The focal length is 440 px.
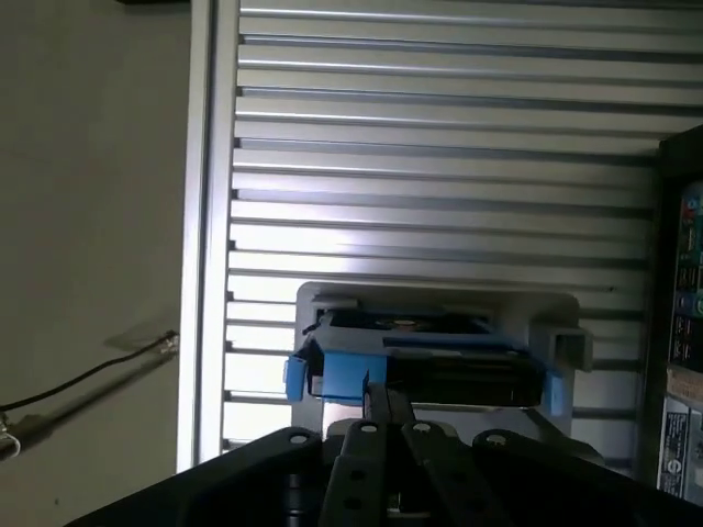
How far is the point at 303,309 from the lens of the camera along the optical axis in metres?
0.333

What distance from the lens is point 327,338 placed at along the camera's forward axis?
0.666ft

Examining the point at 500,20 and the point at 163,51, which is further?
the point at 163,51

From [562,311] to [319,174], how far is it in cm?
21.7

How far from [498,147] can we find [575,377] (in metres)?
0.189

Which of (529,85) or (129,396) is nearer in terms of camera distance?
(529,85)

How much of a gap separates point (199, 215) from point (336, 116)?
0.432 feet

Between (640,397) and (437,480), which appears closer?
(437,480)

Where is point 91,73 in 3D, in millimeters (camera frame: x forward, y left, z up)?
(1135, 684, 519)

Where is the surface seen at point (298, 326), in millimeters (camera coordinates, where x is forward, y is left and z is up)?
(333, 40, -44)

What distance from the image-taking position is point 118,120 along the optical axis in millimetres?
1131

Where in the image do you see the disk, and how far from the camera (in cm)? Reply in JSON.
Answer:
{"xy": [439, 368], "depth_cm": 18.5}

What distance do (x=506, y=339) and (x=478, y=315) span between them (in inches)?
4.55

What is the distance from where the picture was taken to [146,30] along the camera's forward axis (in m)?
1.127

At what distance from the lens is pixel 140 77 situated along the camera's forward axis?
112.8 centimetres

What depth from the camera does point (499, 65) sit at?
0.331 m

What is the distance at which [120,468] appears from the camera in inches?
45.72

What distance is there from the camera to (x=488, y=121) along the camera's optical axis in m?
0.333
